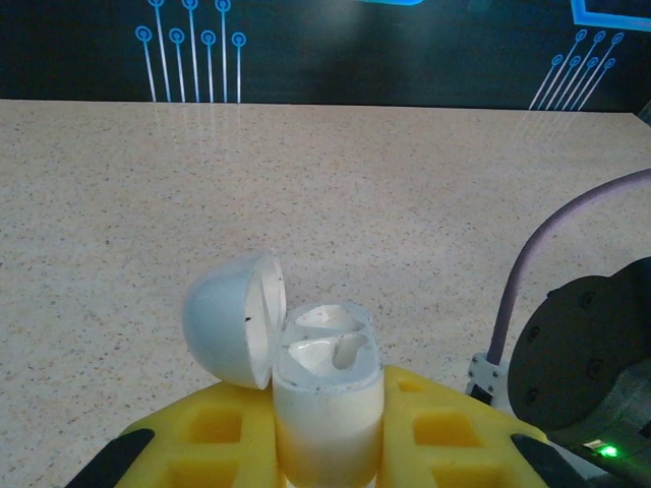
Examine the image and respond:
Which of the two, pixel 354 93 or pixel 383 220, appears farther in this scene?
pixel 354 93

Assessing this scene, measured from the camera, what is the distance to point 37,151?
427mm

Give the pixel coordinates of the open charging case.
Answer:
[328, 390]

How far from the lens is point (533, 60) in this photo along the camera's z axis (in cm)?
62.0

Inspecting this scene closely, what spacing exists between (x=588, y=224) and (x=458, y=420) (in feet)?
1.747

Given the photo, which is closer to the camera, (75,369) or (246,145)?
(75,369)

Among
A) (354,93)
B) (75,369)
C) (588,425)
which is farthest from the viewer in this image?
(354,93)

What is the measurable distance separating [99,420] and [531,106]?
75.7 cm

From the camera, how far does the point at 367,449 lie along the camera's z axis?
0.215ft

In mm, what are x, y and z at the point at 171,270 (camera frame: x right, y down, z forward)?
(-138, 25, 353)

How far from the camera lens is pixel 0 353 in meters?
0.284

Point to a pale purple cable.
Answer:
[516,270]

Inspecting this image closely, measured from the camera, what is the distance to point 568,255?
1.477ft

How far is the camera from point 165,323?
0.319 metres

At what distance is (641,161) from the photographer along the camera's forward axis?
2.061 feet

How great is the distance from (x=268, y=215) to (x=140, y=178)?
14.4 cm

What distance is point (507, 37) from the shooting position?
0.580 metres

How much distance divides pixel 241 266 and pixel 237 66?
51.4cm

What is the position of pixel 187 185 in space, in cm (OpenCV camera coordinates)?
(-14.9, -6.3, 42.9)
